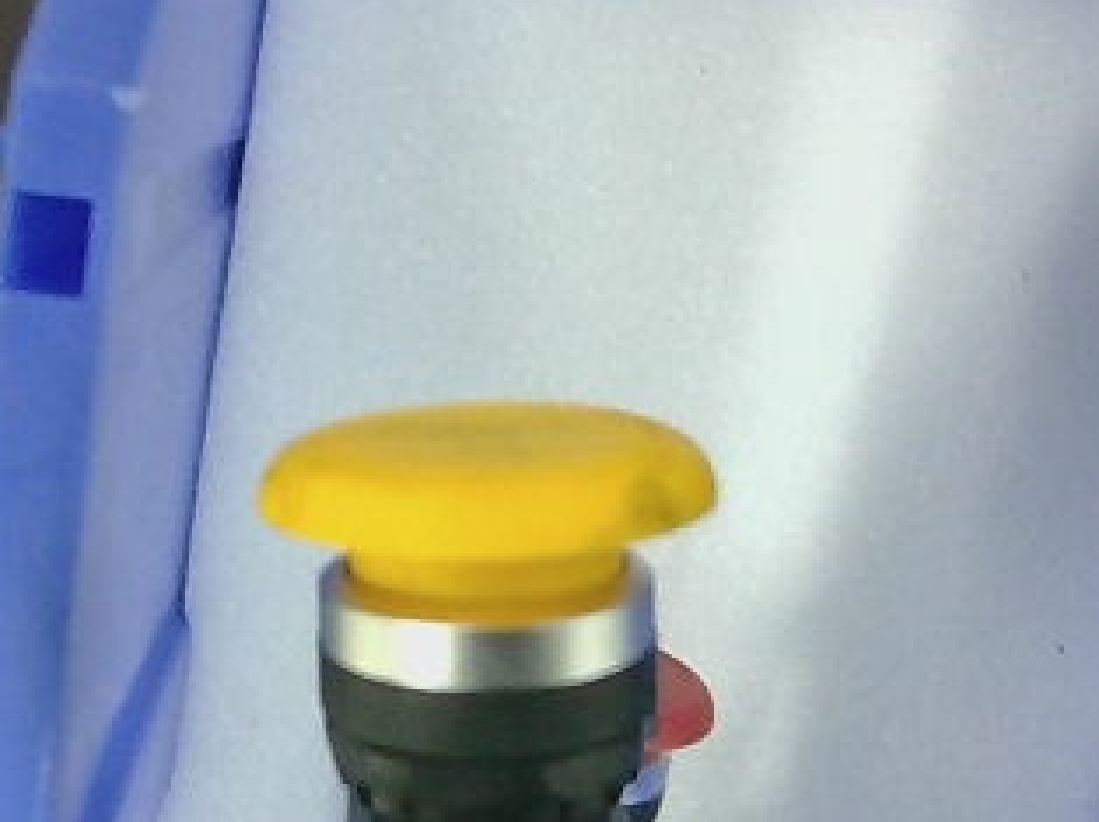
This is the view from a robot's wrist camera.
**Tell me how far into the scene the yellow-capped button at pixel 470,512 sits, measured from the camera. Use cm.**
13.6 centimeters.

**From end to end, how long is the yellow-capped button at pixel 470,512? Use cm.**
3.9 centimeters.

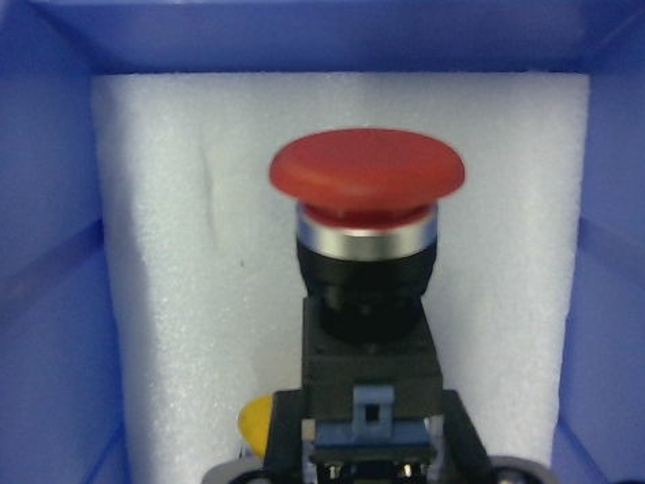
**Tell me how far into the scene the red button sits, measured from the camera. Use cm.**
12.8 centimeters.

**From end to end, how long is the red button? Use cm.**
4.1 centimeters.

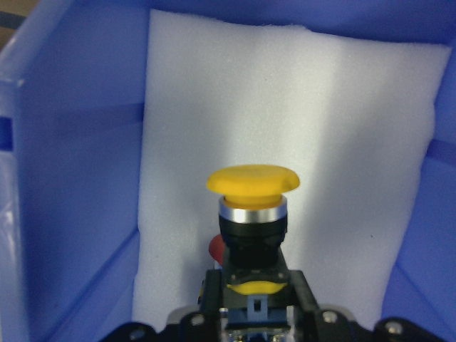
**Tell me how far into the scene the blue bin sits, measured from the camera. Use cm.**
12.4 centimeters.

